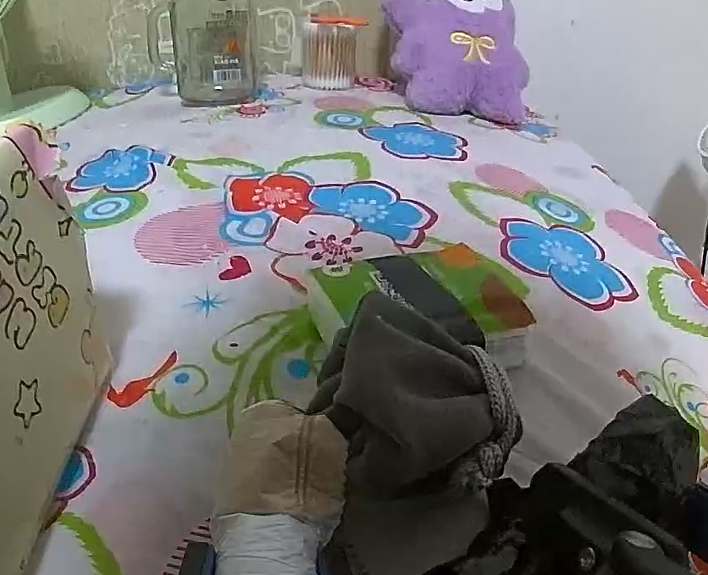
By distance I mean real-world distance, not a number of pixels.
### For the log: distance between the point at (490,71) and the point at (78,485)?
About 0.477 m.

### depth of the point at (434,137) relative to the point at (78,485), how much more
About 0.279 m.

### Compute the depth of the point at (401,285) in camera coordinates.
About 0.189 m.

### Judging by depth only, is the point at (490,71) nearer to the viewer than the point at (44,563)? (Y/N)
N.

### When you look at this photo, can you tell me which of the two, the point at (570,400) or the point at (670,259), is positioned farther away from the camera that took it?
The point at (670,259).

### How far is the point at (401,285) away from the point at (44,563)?
About 0.149 m.

### How far is the point at (670,259) located from the point at (434,137)?
About 0.202 m.

